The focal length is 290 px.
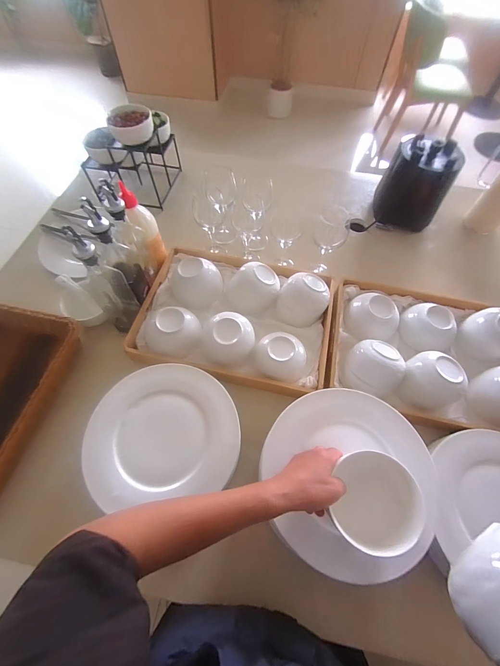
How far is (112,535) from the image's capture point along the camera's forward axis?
0.271 meters

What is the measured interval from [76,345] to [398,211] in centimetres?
88.8

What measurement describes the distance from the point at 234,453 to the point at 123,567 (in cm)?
24.2

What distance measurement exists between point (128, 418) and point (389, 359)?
1.583 ft

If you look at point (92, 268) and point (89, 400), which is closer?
point (92, 268)

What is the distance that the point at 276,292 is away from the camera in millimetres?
634

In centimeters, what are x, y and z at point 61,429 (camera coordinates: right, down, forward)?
(-37.5, 19.2, 57.4)

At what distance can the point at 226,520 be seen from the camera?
29.8 cm

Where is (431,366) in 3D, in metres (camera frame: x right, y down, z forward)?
(0.335, 0.062, 0.533)

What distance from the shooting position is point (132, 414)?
499 mm

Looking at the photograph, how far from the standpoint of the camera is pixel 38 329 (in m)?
0.636

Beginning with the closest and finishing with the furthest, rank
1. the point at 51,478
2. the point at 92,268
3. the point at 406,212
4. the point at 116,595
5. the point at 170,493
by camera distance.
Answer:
the point at 116,595, the point at 170,493, the point at 92,268, the point at 51,478, the point at 406,212

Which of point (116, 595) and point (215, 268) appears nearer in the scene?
point (116, 595)

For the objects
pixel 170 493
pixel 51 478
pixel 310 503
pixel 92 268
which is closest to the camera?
pixel 310 503

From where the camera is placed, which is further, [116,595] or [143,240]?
[143,240]

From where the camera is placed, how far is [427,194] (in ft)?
2.463

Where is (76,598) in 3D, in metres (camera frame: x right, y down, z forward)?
(-0.131, 0.200, 0.217)

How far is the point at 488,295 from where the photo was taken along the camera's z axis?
782 millimetres

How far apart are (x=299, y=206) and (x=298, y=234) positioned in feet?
0.204

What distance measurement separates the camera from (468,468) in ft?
1.551

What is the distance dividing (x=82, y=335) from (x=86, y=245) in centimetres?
22.8

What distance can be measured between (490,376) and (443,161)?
51.5 centimetres

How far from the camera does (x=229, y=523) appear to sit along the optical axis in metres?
0.299
